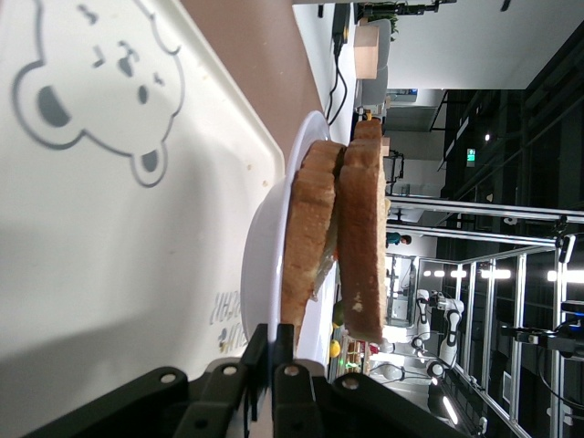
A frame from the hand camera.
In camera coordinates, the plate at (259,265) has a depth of 16.8 centimetres.
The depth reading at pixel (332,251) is 17.9 centimetres.
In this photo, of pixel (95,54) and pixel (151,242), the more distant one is pixel (151,242).
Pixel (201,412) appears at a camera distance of 8.9 centimetres.
